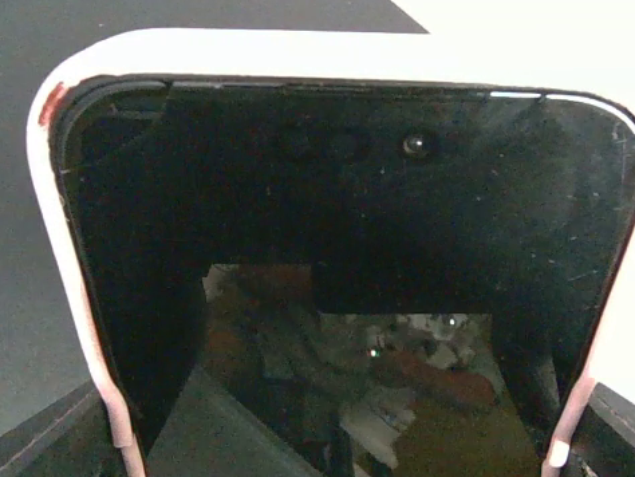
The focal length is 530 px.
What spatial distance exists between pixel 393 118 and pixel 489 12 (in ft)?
2.148

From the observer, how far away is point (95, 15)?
1.193 feet

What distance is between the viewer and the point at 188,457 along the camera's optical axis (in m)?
0.097

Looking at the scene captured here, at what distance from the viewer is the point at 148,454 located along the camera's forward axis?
9.5 cm

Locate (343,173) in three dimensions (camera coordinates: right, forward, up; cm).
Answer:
(0.4, 7.3, 0.9)

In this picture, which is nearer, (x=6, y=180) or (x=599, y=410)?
(x=599, y=410)

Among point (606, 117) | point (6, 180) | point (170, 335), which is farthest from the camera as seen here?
point (6, 180)

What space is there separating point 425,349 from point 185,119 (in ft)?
0.171

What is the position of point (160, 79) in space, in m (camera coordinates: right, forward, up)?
(-0.020, 0.067, 0.020)

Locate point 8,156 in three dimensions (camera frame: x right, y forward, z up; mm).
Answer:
(-177, 305, 47)

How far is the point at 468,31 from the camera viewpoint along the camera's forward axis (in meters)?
0.663

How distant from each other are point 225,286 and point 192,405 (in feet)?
0.080

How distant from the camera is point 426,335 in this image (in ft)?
0.283

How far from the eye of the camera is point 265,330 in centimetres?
8.7

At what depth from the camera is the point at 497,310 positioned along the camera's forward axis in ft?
0.273

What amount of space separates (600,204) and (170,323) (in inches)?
2.63

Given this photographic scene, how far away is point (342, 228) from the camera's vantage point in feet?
0.255

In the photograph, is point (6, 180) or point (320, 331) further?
point (6, 180)

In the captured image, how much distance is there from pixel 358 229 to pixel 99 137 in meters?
0.037

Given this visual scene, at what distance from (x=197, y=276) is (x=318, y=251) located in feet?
0.062

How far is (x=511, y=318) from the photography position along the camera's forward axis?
83 millimetres

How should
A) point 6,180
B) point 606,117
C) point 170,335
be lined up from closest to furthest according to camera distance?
point 606,117, point 170,335, point 6,180

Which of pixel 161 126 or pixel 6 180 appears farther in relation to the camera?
pixel 6 180
